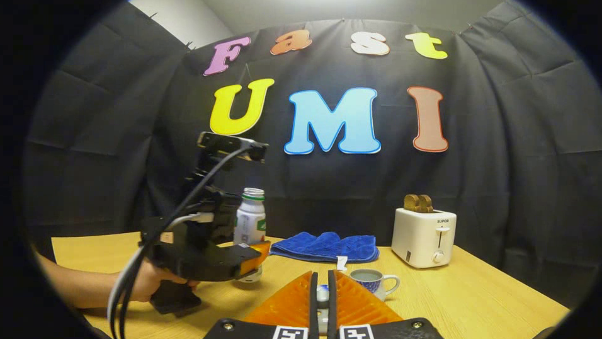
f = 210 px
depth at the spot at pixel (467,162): 58 centimetres
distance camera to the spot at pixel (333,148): 73 centimetres
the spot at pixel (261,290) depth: 32 centimetres
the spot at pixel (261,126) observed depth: 81 centimetres
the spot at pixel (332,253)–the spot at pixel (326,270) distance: 7 centimetres
